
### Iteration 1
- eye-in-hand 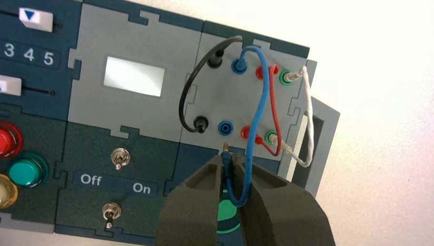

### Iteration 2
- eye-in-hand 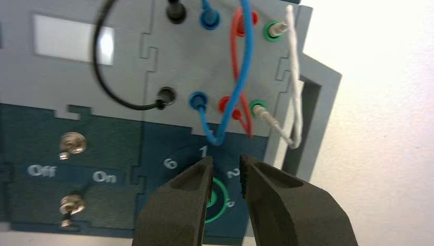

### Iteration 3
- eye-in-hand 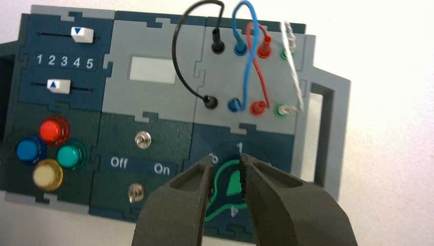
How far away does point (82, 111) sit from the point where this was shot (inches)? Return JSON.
{"value_in": 9}
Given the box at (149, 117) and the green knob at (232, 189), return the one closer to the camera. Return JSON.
{"value": "green knob"}
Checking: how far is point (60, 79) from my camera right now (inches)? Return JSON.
{"value_in": 9}
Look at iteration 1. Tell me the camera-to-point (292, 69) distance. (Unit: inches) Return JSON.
{"value_in": 8}
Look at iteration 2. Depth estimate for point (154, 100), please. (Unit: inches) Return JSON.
{"value_in": 6}
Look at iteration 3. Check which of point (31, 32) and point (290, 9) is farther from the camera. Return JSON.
{"value": "point (290, 9)"}
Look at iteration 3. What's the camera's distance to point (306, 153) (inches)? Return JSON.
{"value_in": 12}
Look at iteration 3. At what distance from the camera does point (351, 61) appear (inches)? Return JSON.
{"value_in": 12}
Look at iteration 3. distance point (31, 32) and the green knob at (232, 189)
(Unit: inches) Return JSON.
{"value_in": 11}
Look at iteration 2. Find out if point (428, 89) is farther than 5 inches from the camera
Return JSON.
{"value": true}
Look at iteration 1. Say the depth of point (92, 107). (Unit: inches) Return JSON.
{"value_in": 8}
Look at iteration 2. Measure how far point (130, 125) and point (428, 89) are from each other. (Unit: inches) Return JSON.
{"value_in": 14}
